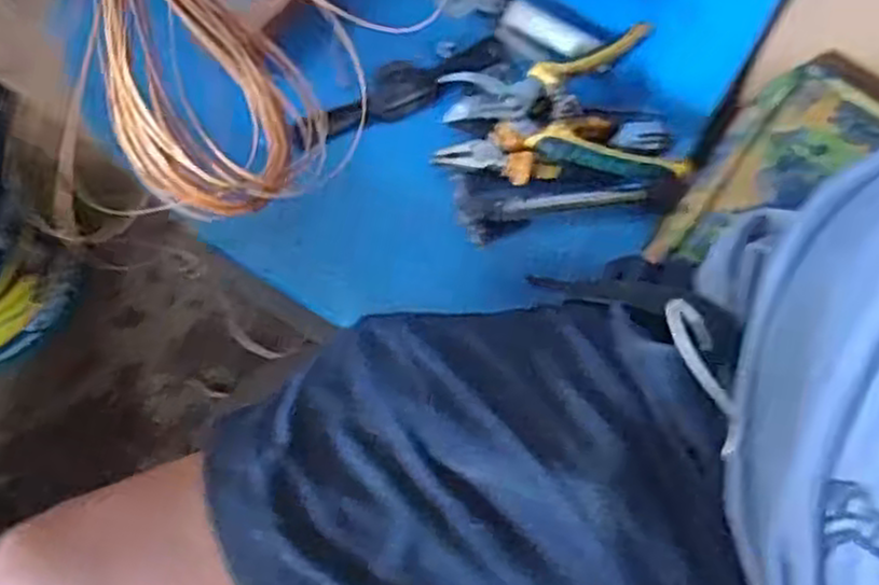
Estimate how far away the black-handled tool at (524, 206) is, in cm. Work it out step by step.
Edges: (456, 202), (674, 206)
Actual size parallel to the image plane ≈ 16.9 cm
Apparent size = sqrt((674 - 456)^2 + (206 - 202)^2) = 218 px
Focal length ≈ 800 px
Depth = focal length * actual size / apparent size = 800 * 16.9 / 218 = 62.0 cm
